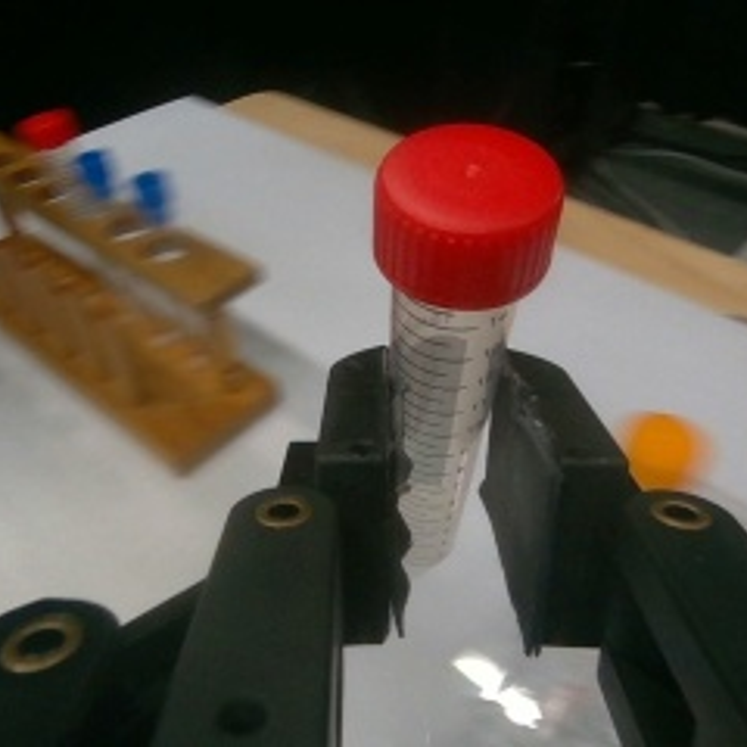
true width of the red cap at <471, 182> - 1.7 centimetres.
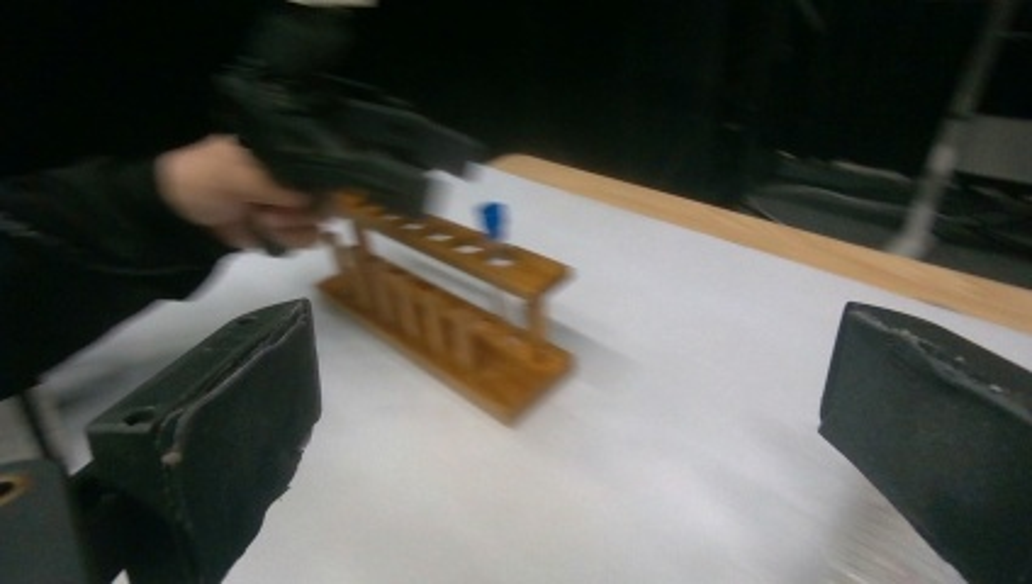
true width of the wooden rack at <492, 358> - 9.9 centimetres.
